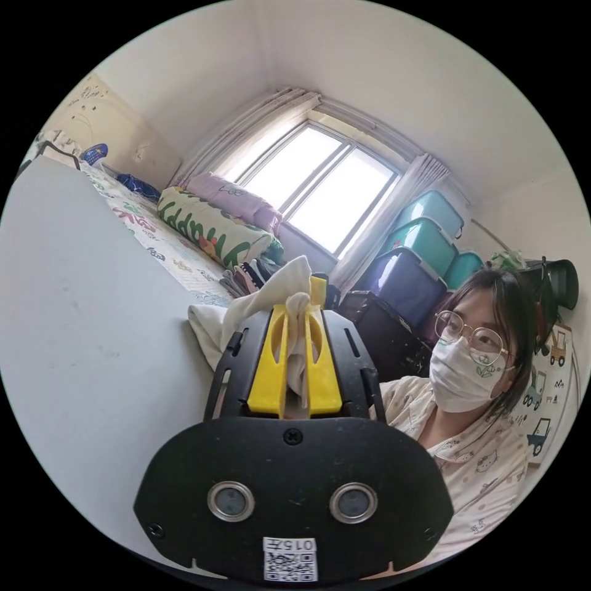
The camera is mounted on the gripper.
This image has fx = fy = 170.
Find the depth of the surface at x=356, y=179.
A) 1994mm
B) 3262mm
A) 1994mm

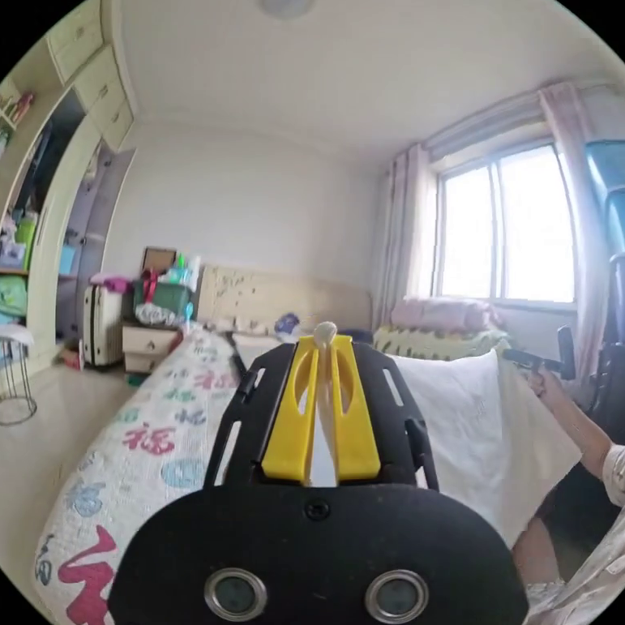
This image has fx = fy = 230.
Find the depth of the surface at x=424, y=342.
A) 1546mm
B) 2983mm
A) 1546mm

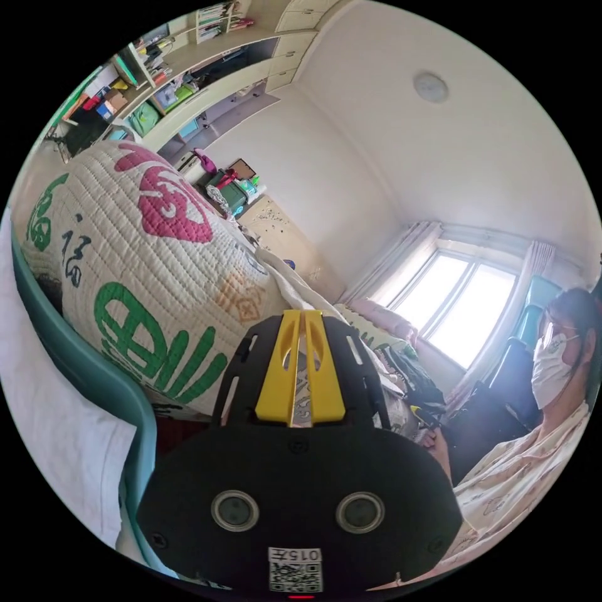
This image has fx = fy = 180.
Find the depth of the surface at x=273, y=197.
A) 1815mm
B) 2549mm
B) 2549mm

